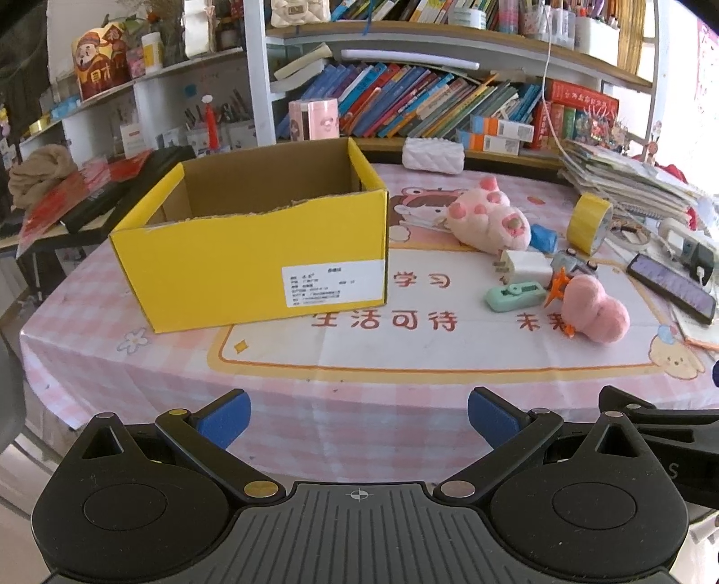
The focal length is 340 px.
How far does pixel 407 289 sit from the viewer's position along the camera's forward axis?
338 millimetres

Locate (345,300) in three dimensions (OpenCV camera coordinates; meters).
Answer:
(-0.015, -0.008, 0.305)

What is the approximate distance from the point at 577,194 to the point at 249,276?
688mm

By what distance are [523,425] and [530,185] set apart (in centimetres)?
66.2

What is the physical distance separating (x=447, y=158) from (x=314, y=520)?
0.655m

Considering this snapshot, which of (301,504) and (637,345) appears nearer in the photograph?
(301,504)

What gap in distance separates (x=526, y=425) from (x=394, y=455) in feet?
0.674

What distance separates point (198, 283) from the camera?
10.44 inches

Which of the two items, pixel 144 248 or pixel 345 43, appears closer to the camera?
pixel 144 248

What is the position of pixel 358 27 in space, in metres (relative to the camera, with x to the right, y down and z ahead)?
(-0.006, -0.571, 0.500)

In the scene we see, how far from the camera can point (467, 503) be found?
55mm

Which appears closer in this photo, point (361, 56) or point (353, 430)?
point (353, 430)

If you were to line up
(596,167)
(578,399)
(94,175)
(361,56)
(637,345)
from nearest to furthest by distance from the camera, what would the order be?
(578,399)
(637,345)
(596,167)
(361,56)
(94,175)

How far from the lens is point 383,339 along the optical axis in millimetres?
286

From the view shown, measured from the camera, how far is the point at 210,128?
0.645 m

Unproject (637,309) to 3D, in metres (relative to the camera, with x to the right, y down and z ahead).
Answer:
(0.338, -0.001, 0.308)

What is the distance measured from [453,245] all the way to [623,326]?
0.751 feet

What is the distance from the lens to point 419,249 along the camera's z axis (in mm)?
396

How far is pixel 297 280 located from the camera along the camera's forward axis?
0.282m

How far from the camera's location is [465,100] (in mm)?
623

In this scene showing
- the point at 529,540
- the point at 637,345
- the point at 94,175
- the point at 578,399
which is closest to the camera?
the point at 529,540

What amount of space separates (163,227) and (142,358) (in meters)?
0.130

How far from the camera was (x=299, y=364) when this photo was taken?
0.267 meters
